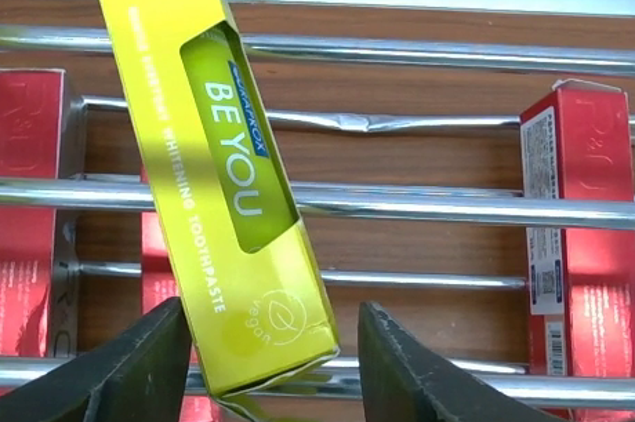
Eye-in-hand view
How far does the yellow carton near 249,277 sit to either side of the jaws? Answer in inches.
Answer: left: 0.2
